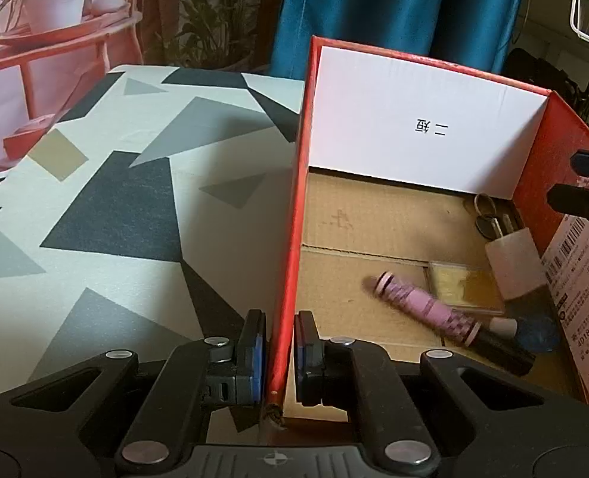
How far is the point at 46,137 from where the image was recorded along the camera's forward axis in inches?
16.03

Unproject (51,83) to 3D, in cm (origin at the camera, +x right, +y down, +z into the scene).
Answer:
(-52.0, -33.0, 80.9)

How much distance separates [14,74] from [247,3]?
0.691 metres

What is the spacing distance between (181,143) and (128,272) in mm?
175

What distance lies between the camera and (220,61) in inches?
46.24

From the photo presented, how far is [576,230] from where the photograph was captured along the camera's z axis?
290 millimetres

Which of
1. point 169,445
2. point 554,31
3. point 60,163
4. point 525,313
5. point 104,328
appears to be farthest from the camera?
point 554,31

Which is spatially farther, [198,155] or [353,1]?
[353,1]

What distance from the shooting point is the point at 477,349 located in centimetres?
27.3

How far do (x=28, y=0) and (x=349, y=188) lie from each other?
750mm

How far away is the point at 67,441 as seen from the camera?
58 mm

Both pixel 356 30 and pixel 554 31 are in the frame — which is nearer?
pixel 356 30

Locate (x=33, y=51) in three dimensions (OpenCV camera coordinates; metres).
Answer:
(-0.531, -0.377, 0.733)

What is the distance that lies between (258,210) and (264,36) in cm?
107.2

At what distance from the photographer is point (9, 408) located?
63mm

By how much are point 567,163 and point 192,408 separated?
358 mm

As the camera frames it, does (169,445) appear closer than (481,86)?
Yes

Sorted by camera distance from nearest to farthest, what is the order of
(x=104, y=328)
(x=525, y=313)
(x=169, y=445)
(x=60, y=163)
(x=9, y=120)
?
(x=169, y=445)
(x=104, y=328)
(x=525, y=313)
(x=60, y=163)
(x=9, y=120)

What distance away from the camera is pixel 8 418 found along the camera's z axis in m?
0.060

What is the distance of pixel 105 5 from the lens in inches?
31.82

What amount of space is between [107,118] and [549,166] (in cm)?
45.0

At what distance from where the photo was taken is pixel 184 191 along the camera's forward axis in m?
0.372

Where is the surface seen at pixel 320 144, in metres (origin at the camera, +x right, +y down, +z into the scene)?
(0.023, -0.082, 0.383)
